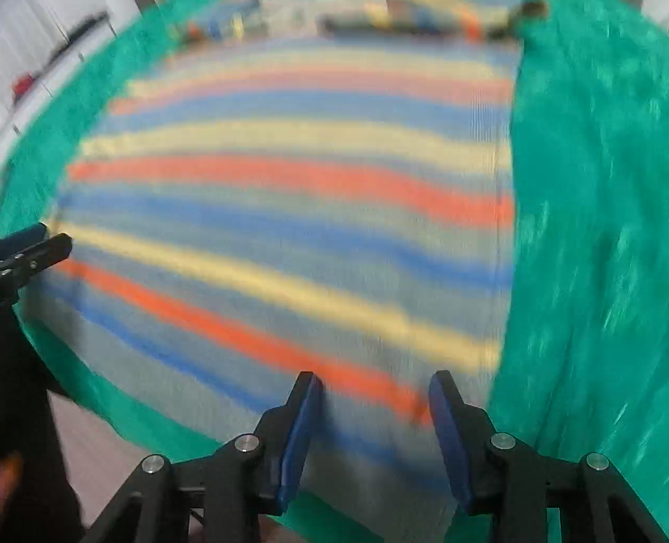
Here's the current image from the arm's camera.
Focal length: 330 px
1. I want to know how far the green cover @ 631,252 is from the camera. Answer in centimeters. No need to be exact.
approximately 10 cm
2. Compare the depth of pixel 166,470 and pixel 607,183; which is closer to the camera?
pixel 166,470
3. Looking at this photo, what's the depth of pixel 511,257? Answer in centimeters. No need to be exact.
approximately 11 cm
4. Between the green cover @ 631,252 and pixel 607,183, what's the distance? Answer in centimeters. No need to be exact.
approximately 4 cm
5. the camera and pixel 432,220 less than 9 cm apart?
no
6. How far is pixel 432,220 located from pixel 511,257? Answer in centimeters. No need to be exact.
approximately 4 cm
